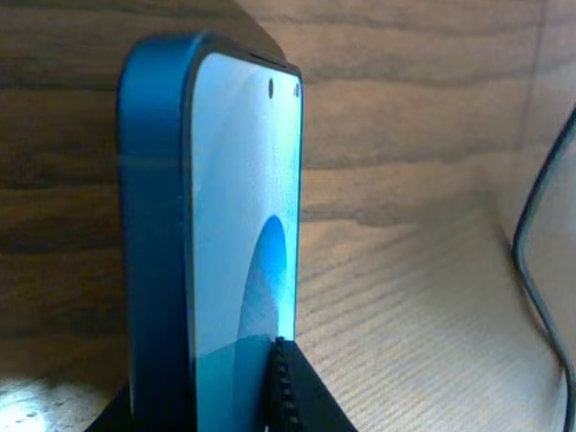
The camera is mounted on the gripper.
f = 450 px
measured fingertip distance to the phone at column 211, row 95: 6.1 cm
